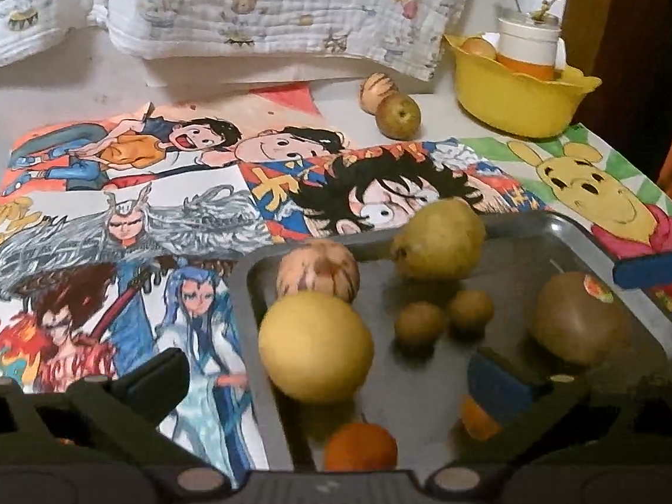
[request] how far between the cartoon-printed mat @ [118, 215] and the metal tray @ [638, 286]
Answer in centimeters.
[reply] 37.2 cm.
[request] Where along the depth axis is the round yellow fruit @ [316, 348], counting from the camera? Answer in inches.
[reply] 7.8 in.
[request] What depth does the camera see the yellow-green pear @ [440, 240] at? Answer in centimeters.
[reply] 27.5 cm.
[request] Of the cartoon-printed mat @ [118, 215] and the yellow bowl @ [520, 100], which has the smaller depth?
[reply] The cartoon-printed mat.
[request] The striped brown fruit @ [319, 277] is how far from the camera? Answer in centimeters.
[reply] 24.8 cm.
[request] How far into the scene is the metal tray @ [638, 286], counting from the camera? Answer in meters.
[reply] 0.192 m.
